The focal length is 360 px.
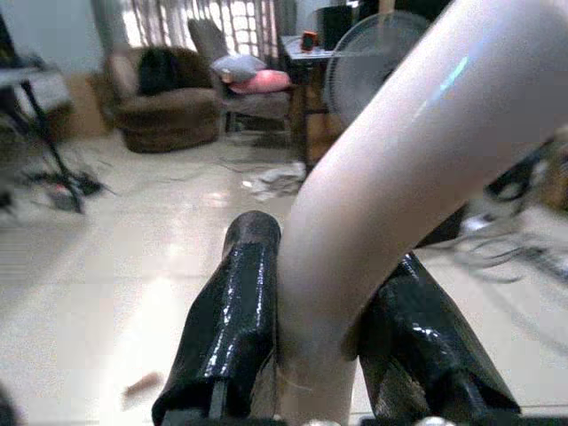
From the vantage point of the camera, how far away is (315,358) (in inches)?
2.84

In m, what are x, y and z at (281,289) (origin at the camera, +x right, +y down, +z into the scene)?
(0.000, 0.016, 0.072)

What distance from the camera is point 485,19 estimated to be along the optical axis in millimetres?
80

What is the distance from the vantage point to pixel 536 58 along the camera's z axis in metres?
0.076

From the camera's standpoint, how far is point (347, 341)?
7.1 centimetres

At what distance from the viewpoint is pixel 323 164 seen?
0.220 ft

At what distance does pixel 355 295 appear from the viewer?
0.207 feet

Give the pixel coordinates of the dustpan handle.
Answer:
(399,185)

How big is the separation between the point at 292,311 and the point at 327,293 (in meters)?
0.010

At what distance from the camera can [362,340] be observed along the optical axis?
2.82 inches

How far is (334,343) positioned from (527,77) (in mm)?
70

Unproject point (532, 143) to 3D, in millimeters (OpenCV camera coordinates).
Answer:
(61, -16, 88)

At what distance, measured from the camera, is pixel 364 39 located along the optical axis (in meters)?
1.121
